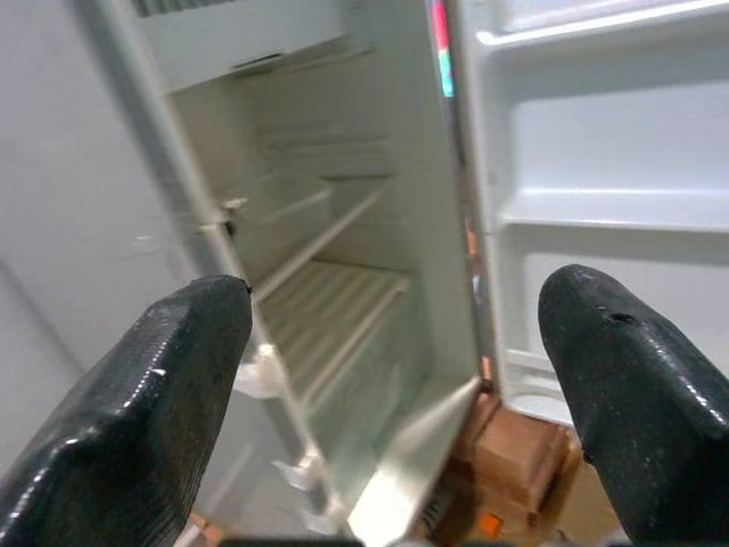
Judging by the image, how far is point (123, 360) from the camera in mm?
63

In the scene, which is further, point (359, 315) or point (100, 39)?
point (359, 315)

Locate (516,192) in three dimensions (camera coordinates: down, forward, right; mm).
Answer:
(-104, 578, 187)

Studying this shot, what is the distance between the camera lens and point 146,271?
1.065 ft

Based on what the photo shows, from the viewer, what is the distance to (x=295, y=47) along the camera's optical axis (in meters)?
0.49

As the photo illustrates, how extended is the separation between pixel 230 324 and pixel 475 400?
81.4 centimetres

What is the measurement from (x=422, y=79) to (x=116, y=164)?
41.7 centimetres

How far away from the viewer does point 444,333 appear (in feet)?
2.71

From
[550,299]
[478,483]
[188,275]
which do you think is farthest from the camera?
[478,483]

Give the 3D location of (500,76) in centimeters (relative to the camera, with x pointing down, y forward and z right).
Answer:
(-21.3, 49.2, 14.3)

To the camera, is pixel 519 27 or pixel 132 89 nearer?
pixel 132 89

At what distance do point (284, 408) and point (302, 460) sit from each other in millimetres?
67

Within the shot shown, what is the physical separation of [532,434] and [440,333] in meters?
0.24

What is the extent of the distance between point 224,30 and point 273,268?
239 millimetres

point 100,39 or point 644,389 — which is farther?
point 100,39

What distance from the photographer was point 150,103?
25.6cm

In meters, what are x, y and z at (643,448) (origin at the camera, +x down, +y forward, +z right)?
(0.025, 0.067, 0.040)

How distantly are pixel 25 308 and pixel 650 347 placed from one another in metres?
0.69

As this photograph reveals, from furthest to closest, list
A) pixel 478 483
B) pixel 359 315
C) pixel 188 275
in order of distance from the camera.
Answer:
pixel 478 483, pixel 359 315, pixel 188 275

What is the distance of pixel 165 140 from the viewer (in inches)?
10.52

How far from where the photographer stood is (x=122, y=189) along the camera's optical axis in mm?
284

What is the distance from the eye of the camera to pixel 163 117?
26.3 centimetres

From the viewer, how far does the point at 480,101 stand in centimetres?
48.1
